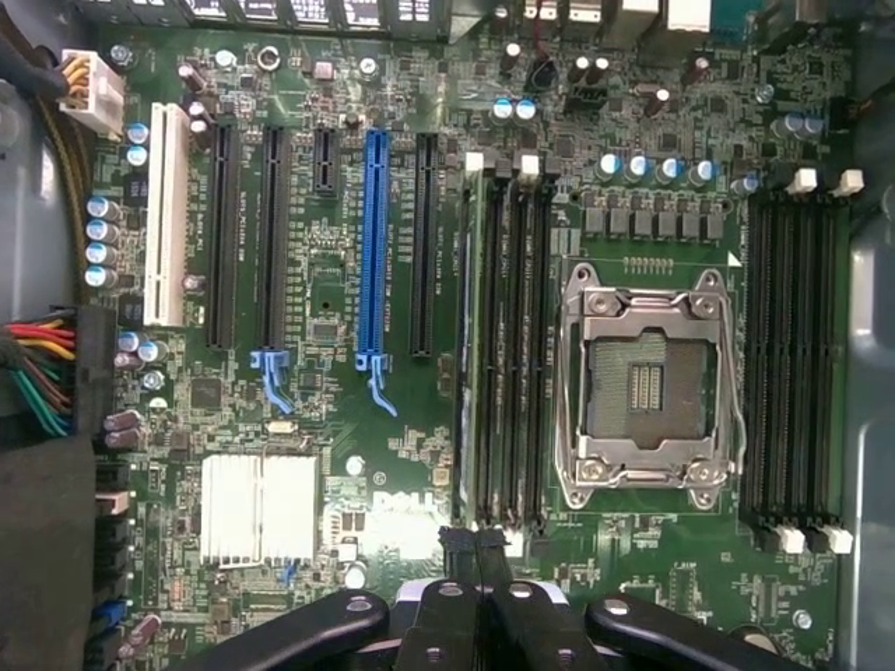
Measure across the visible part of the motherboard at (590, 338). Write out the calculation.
Real span ~ 30.7 cm
Edge pixels: (120, 344), (844, 336)
Span in the image = sqrt((844 - 120)**2 + (344 - 336)**2) = 724 px
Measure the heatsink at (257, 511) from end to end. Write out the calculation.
Real span ~ 4.4 cm
Edge pixels: (202, 511), (315, 513)
Span in the image = sqrt((315 - 202)**2 + (513 - 511)**2) = 113 px
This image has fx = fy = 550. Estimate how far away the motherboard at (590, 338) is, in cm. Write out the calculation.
Depth = focal length * real span / span in the image = 550 * 30.7 / 724 = 23.3 cm
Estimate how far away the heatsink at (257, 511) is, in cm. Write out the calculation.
Depth = focal length * real span / span in the image = 550 * 4.4 / 113 = 21.4 cm
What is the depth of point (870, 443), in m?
0.23
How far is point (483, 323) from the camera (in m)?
0.23
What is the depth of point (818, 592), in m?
0.24
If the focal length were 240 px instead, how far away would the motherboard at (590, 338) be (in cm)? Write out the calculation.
Depth = focal length * real span / span in the image = 240 * 30.7 / 724 = 10.2 cm
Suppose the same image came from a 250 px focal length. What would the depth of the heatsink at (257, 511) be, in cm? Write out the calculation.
Depth = focal length * real span / span in the image = 250 * 4.4 / 113 = 9.7 cm
